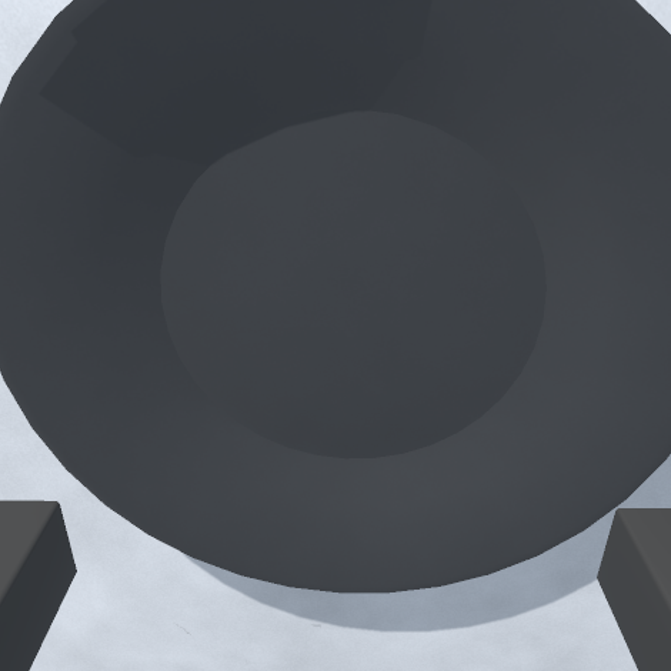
[INFO] the plate seen at (359, 253) range from camera: 161 mm
[INFO] true distance the plate seen at (359, 253) to the point at (246, 186): 33 mm
[INFO] the point at (410, 247) distance from lens: 160 mm
